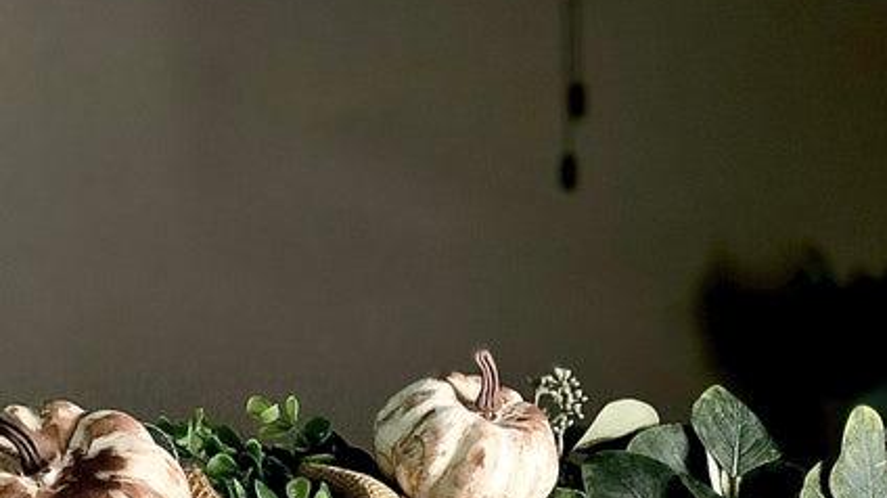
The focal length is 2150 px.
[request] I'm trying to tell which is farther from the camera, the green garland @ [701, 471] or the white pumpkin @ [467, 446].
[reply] the green garland
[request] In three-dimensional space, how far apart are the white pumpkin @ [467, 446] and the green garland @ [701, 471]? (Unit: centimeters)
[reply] 21.3 centimeters
